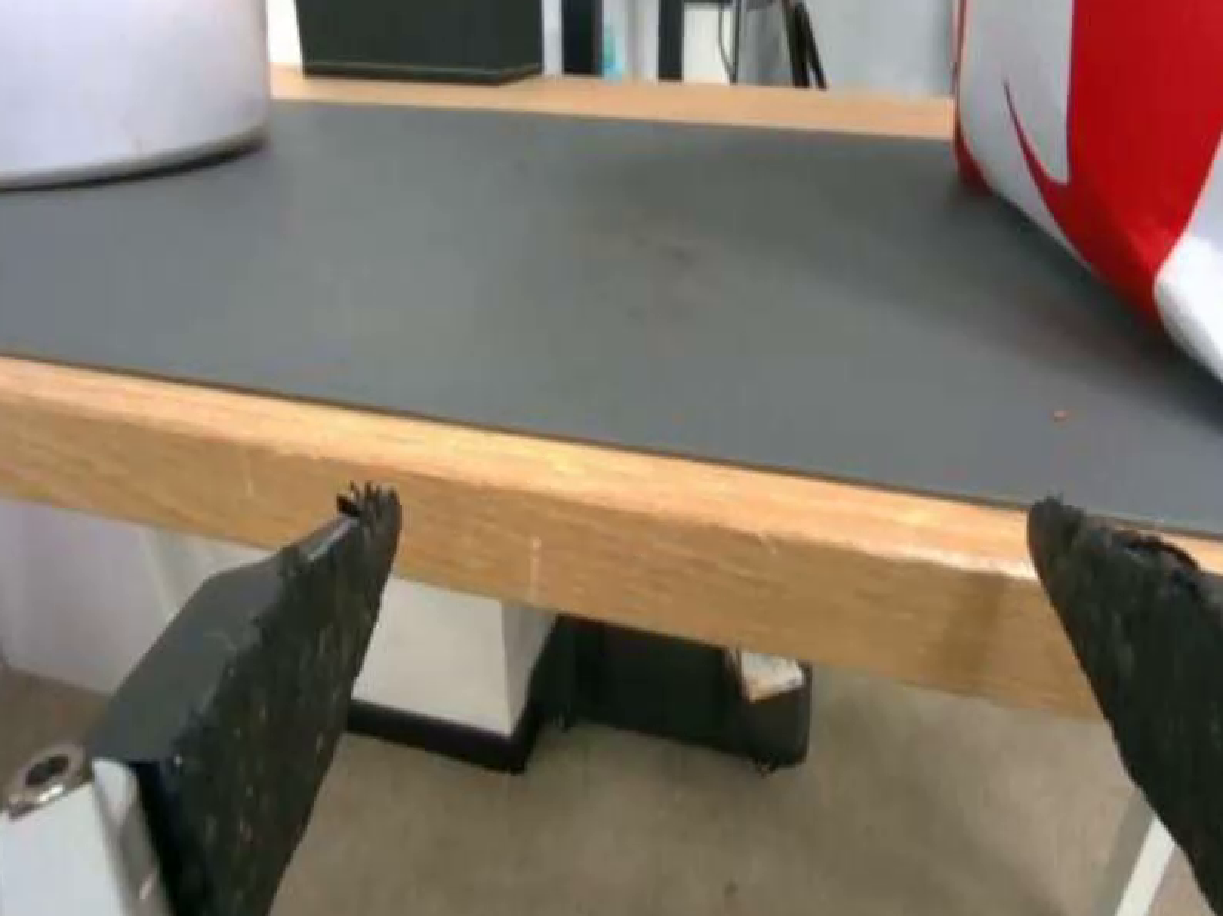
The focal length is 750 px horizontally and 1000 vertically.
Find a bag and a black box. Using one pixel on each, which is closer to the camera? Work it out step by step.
Bag: pixel (1179, 114), depth: about 18.0 cm
Black box: pixel (439, 22), depth: about 67.5 cm
Depths: 18.0 < 67.5
Closer: bag
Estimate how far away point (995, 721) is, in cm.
128.8
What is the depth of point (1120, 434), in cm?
18.4
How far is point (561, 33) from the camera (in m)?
0.912
